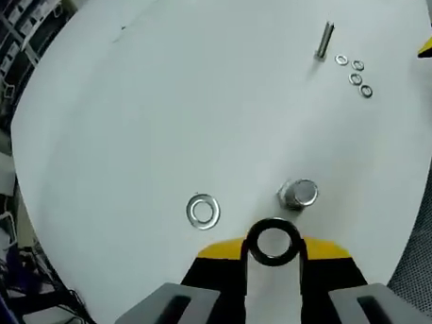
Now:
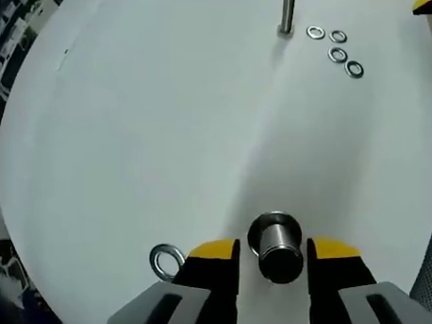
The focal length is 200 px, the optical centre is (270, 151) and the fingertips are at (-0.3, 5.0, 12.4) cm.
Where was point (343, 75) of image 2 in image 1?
[357, 95]
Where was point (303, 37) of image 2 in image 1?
[332, 62]
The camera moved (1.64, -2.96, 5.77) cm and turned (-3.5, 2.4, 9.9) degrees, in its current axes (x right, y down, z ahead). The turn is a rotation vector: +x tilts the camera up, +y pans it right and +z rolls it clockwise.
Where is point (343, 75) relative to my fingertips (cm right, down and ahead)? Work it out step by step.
Same point in image 1: (357, 95)
Lens distortion: too large to triangulate
Depth ≈ 16.4 cm
Right of the camera ≈ 6.7 cm
Down from the camera ≈ -6.9 cm
From the fingertips = (right, down, depth) − fingertips = (6.7, -6.9, 16.4) − (-0.3, 5.0, 12.4) = (7.0, -11.9, 4.0) cm
Would the fingertips close on that exact spot? no
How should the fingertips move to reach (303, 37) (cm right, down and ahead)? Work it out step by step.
Same point in image 1: (332, 62)
Lens distortion: too large to triangulate
Depth ≈ 17.2 cm
Right of the camera ≈ 3.2 cm
Down from the camera ≈ -11.2 cm
From the fingertips = (right, down, depth) − fingertips = (3.2, -11.2, 17.2) − (-0.3, 5.0, 12.4) = (3.5, -16.2, 4.8) cm
Would the fingertips close on that exact spot? no
